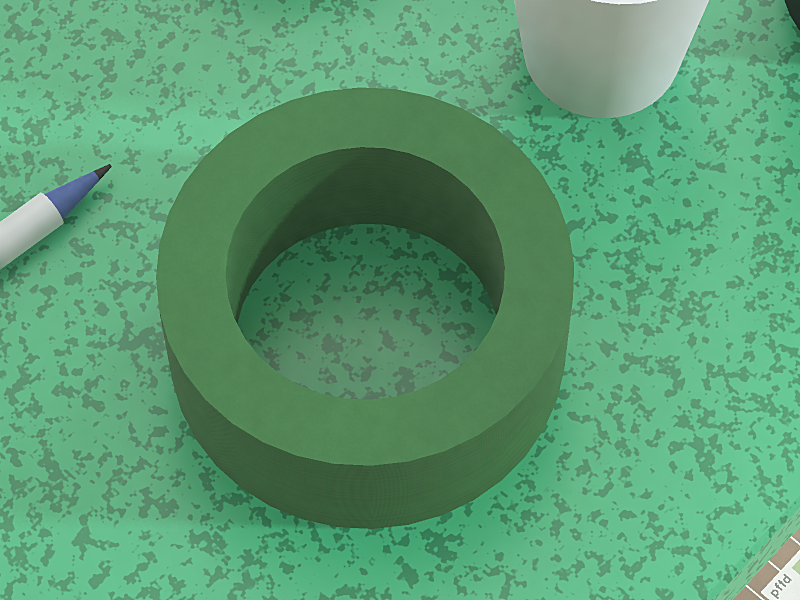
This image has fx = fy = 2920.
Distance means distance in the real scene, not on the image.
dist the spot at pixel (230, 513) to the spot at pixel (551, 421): 4 inches.
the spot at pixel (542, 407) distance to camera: 32 inches.
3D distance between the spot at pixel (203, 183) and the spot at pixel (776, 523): 7 inches.
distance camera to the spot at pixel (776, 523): 32 inches.
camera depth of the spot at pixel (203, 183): 32 inches.
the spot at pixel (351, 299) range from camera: 33 inches.
